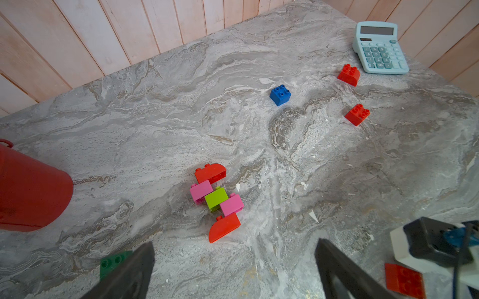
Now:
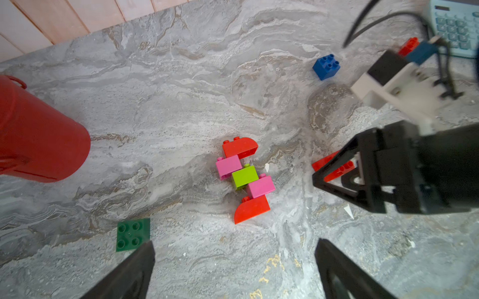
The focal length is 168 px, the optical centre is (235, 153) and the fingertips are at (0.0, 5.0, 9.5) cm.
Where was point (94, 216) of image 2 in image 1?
[78, 257]
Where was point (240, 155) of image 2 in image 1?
[212, 180]
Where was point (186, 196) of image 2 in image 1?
[166, 224]
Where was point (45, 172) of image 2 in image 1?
[29, 221]
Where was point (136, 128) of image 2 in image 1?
[116, 168]
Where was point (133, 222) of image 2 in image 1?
[115, 256]
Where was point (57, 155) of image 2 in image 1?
[41, 203]
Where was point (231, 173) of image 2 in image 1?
[204, 197]
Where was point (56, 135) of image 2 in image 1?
[40, 185]
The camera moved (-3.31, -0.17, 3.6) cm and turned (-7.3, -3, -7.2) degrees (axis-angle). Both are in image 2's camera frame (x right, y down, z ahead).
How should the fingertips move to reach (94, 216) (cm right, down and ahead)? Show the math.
In image 1: (78, 257)
Lens distortion: small
Corrected for the turn = (78, 257) rotated by (7.3, 3, 7.2) degrees = (93, 208)
Disparity in y = 208 - 216 = -8 px, too small to triangulate
Depth ≈ 22.4 cm
Right of the camera ≈ -18.8 cm
Down from the camera ≈ 7.9 cm
Offset = (right, down, depth) - fingertips = (-18.8, 7.9, 22.4) - (0.0, 5.0, 9.5) = (-18.8, 2.9, 12.9) cm
Between the fingers? no
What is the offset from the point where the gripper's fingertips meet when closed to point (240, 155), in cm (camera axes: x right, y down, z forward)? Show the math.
In image 1: (212, 180)
Lens distortion: small
Corrected for the turn = (212, 180) rotated by (7.3, 3, 7.2) degrees = (219, 156)
Disparity in x = 219 - 240 = -21 px
Pixels from centre = 219 - 235 = -16 px
Depth = (focal length * move right - pixels from centre * move ahead) / disparity = (168 * (-3.31) - (-16) * 3.6) / (-21) = (-556.08 - (-57.6)) / (-21) = -498.48 / (-21) = 23.7 cm
Right of the camera ≈ 0.8 cm
Down from the camera ≈ 0.4 cm
Offset = (right, down, depth) - fingertips = (0.8, 0.4, 23.7) - (0.0, 5.0, 9.5) = (0.8, -4.6, 14.2) cm
Between the fingers? no
